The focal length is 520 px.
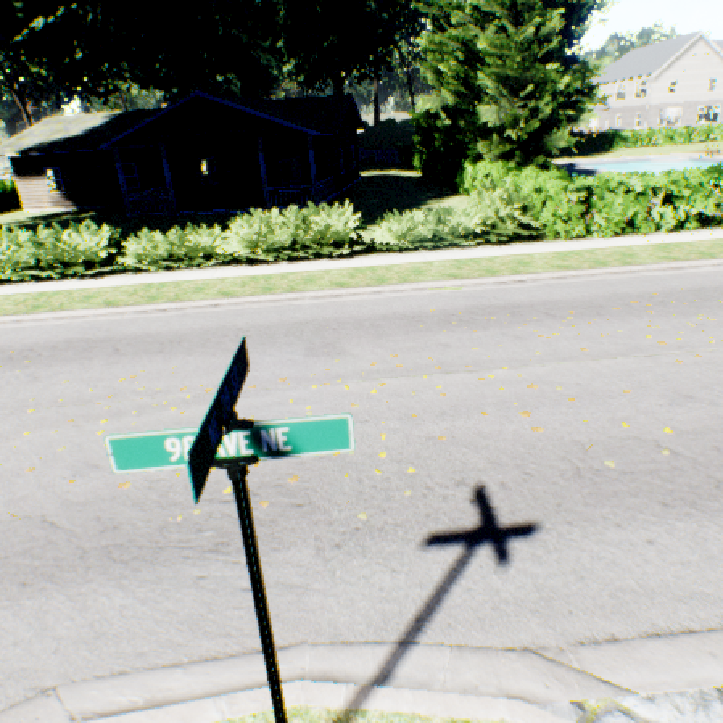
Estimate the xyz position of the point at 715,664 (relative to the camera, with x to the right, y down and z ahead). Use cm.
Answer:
(234, 196, 357)

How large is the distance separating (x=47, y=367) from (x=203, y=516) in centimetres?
552

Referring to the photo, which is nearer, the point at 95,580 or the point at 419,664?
the point at 419,664

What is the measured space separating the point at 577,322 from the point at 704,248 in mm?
6461

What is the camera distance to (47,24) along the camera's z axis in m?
14.4

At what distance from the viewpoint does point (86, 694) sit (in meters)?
3.81

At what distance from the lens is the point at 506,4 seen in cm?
2141

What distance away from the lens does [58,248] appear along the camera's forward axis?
1439 cm

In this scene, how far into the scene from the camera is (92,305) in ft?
39.4

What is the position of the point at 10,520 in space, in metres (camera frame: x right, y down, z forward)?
(-3.50, 1.55, 5.49)

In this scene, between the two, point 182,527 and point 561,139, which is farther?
point 561,139

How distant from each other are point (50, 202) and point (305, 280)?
2784 centimetres

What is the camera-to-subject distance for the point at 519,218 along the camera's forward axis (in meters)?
14.5

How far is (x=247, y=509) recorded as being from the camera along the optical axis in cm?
230

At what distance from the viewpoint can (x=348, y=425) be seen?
7.14 feet

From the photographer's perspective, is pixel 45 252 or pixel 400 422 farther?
pixel 45 252

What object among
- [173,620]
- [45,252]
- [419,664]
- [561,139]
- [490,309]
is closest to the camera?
[419,664]

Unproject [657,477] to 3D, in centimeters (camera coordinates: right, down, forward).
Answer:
(298, 113, 524)

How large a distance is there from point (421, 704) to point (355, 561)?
1.33m

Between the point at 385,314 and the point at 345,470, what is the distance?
197 inches

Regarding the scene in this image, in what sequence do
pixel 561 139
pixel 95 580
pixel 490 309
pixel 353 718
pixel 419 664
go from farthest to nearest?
pixel 561 139 > pixel 490 309 > pixel 95 580 > pixel 419 664 > pixel 353 718

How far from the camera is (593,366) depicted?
7.52 metres

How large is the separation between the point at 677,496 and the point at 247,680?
4.04 metres
